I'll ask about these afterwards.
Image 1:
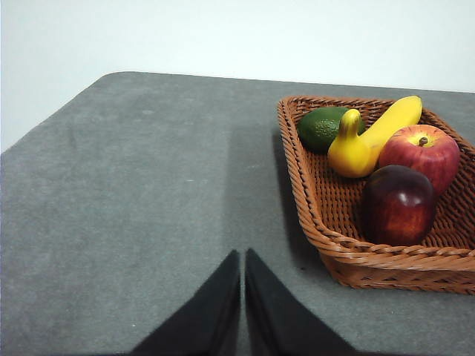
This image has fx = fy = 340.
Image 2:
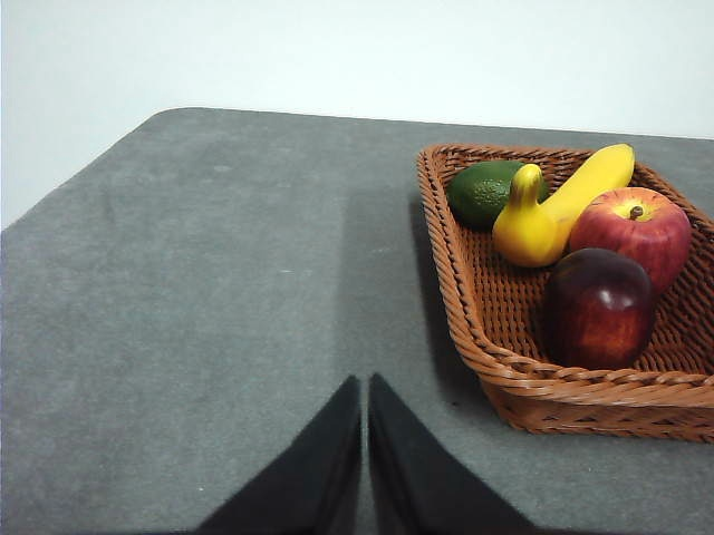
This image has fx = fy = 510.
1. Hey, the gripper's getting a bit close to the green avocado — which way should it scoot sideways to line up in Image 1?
right
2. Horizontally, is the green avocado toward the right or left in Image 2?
right
